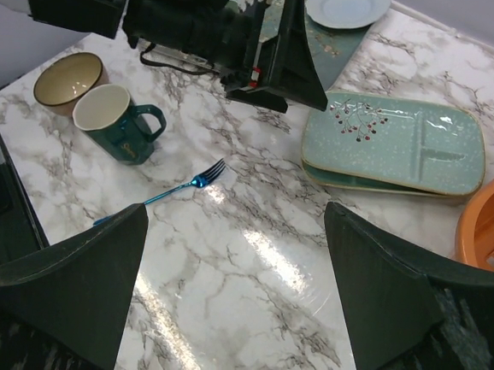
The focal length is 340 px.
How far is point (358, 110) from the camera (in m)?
0.472
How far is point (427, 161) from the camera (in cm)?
41.6
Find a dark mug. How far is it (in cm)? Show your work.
Position in the image: (106, 114)
Opposite edges: (80, 100), (153, 143)
Apparent size = √((153 − 80)² + (143 − 100)²) = 85 px
Actual size ≈ 11.6 cm
Depth = focal length × actual size ÷ apparent size = 340 × 11.6 ÷ 85 = 46.4 cm
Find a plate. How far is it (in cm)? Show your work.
Position in the image: (420, 145)
Opposite edges: (308, 122), (484, 158)
Apparent size = √((484 − 308)² + (158 − 122)²) = 180 px
Actual size ≈ 21.7 cm
Depth = focal length × actual size ÷ apparent size = 340 × 21.7 ÷ 180 = 41.0 cm
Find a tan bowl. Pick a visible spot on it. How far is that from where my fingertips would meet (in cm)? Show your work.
Where the fingertips would meet: at (234, 211), depth ≈ 14.9 cm
Tan bowl: at (78, 73), depth ≈ 62.2 cm
Ahead = object depth − fingertip depth = 62.2 − 14.9 = 47.3 cm
Right of the fingertips ≈ -31.2 cm
Down from the fingertips ≈ -19.5 cm
Total distance = √(ahead² + right² + down²) = √(47.3² + (-31.2)² + (-19.5)²) = 59.9 cm
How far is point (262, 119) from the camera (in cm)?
53.6
